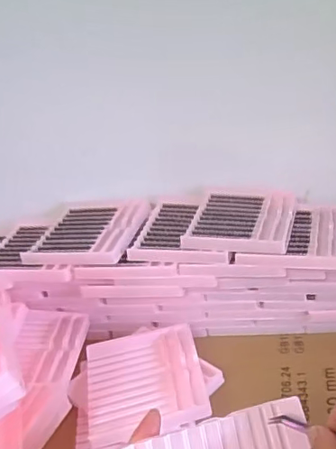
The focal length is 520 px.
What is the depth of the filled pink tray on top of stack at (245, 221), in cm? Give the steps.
Endpoints: (181, 246), (296, 199)
Physical size ~ 16.4 cm
Size in pixels = sqrt((296 - 181)**2 + (246 - 199)**2) = 124 px
Depth = focal length * physical size / size in pixels = 520 * 16.4 / 124 = 68.8 cm
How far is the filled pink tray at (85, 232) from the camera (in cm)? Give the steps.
Endpoints: (22, 262), (150, 205)
Physical size ~ 19.4 cm
Size in pixels = sqrt((150 - 22)**2 + (262 - 205)**2) = 140 px
Depth = focal length * physical size / size in pixels = 520 * 19.4 / 140 = 72.1 cm
